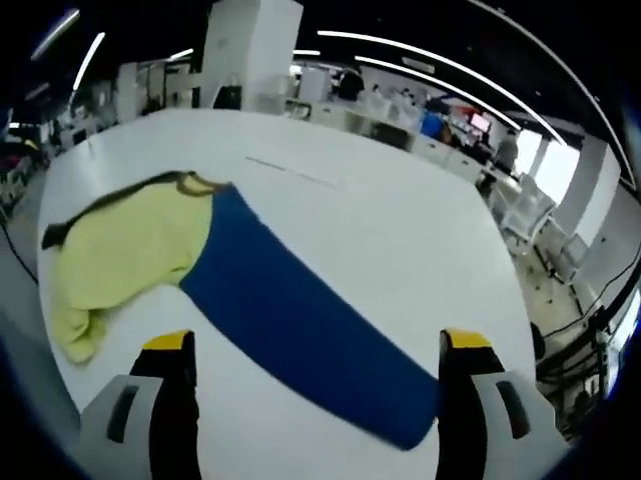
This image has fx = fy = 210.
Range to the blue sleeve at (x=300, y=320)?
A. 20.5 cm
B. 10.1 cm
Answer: A
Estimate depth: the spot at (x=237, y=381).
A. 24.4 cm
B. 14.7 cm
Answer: B
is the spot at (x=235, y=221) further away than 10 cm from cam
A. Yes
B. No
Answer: A
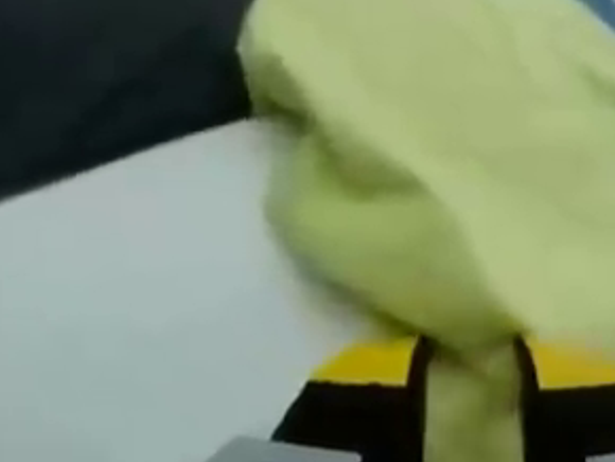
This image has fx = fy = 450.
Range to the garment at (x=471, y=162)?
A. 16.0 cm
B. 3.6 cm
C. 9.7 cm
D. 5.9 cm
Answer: A
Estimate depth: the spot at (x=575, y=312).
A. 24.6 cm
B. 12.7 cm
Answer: B
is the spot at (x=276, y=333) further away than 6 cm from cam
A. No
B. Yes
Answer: B
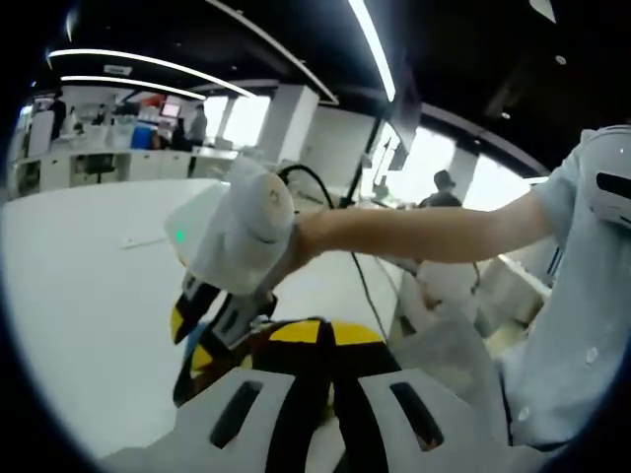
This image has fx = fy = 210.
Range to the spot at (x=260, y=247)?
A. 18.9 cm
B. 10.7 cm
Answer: B
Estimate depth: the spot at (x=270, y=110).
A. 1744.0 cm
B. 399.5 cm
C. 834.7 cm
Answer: B
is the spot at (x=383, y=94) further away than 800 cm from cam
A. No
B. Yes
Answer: A
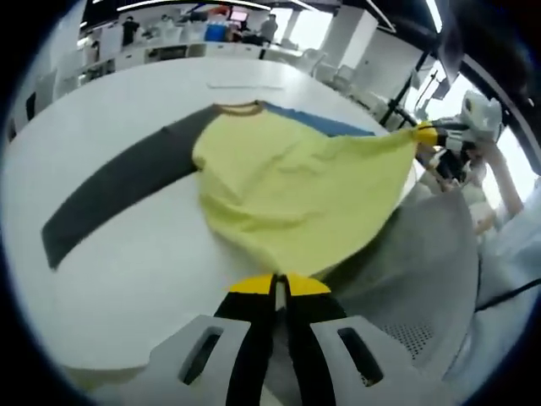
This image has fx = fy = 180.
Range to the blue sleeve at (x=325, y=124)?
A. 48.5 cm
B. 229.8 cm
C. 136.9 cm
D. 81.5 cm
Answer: A
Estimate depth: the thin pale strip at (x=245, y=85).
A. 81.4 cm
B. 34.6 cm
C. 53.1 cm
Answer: C
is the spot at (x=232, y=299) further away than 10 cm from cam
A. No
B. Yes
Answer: A
